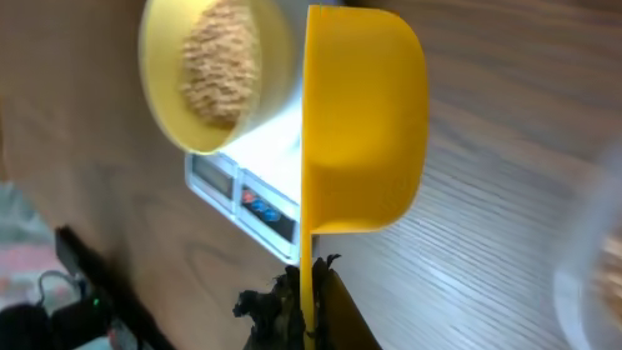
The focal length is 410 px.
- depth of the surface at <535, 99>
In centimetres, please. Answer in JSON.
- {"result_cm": 21.1}
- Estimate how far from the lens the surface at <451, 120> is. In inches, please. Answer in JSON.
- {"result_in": 9.5}
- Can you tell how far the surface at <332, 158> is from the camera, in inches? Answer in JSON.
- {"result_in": 3.7}
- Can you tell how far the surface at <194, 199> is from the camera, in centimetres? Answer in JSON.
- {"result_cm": 42.7}
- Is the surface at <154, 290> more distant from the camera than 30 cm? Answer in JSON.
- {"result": true}
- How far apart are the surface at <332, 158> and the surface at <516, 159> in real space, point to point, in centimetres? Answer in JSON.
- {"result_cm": 16.8}
